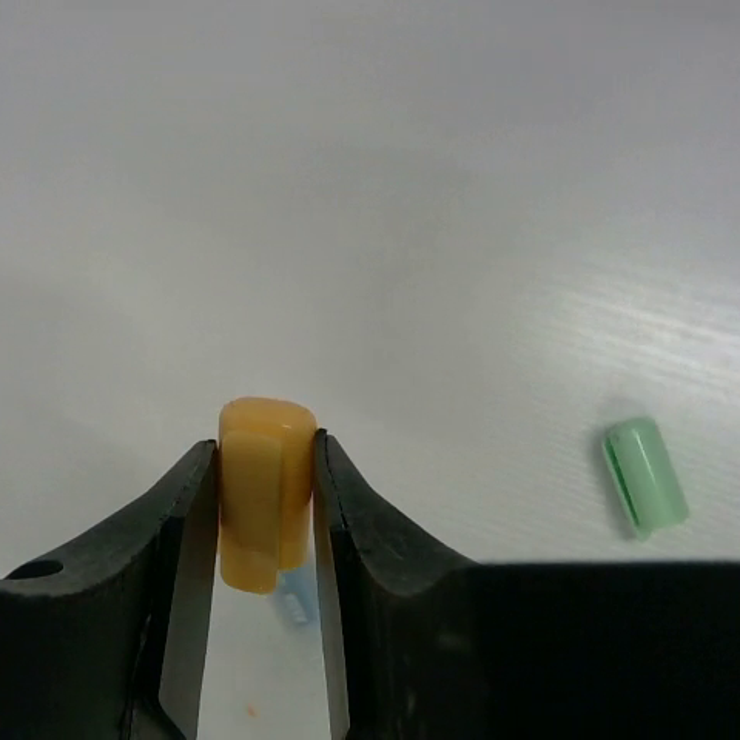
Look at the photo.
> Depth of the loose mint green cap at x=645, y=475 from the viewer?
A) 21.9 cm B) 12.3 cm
A
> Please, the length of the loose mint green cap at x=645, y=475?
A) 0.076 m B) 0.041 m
B
